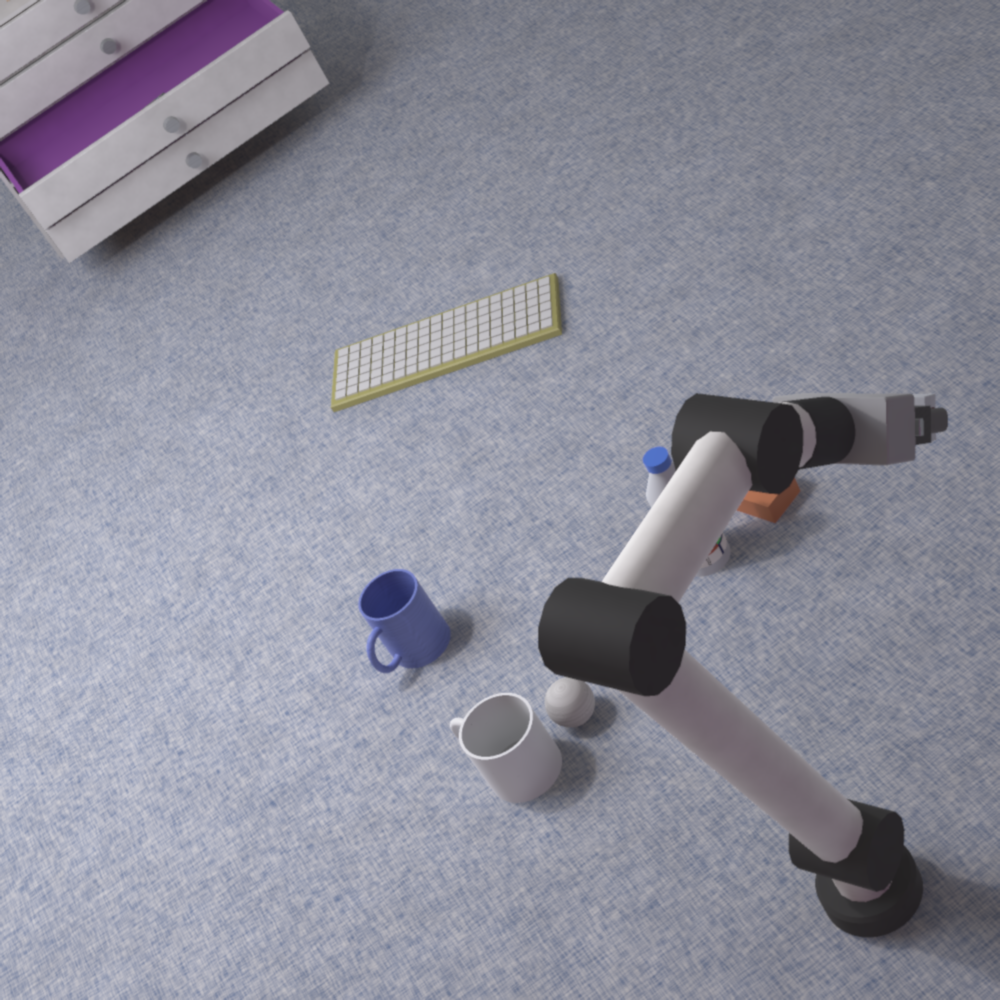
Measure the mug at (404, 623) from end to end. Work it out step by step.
True size: about 12.3 cm
Opposite edges: (395, 569), (413, 668)
Apparent size = sqrt((413 - 395)^2 + (668 - 569)^2) = 101 px
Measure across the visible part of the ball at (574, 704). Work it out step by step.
True size: about 5.6 cm
Opposite edges: (545, 697), (593, 709)
Apparent size = sqrt((593 - 545)^2 + (709 - 697)^2) = 49 px
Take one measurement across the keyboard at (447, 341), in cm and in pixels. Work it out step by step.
True size: about 35.8 cm
Opposite edges: (332, 382), (559, 303)
Apparent size = sqrt((559 - 332)^2 + (382 - 303)^2) = 240 px
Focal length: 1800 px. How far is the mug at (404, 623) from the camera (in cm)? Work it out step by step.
Distance = focal length * true size / apparent size = 1800 * 12.3 / 101 = 219.2 cm
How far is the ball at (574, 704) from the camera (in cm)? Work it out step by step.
Distance = focal length * true size / apparent size = 1800 * 5.6 / 49 = 205.7 cm
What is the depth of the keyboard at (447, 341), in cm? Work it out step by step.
Distance = focal length * true size / apparent size = 1800 * 35.8 / 240 = 268.5 cm
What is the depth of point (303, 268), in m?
2.924
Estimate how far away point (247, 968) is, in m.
2.001
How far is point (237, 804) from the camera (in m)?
2.176
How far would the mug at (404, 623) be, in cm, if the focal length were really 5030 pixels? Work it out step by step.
Distance = focal length * true size / apparent size = 5030 * 12.3 / 101 = 612.6 cm
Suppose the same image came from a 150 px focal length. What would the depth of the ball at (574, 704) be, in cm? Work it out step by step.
Distance = focal length * true size / apparent size = 150 * 5.6 / 49 = 17.1 cm
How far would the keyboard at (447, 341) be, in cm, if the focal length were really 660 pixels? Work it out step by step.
Distance = focal length * true size / apparent size = 660 * 35.8 / 240 = 98.4 cm
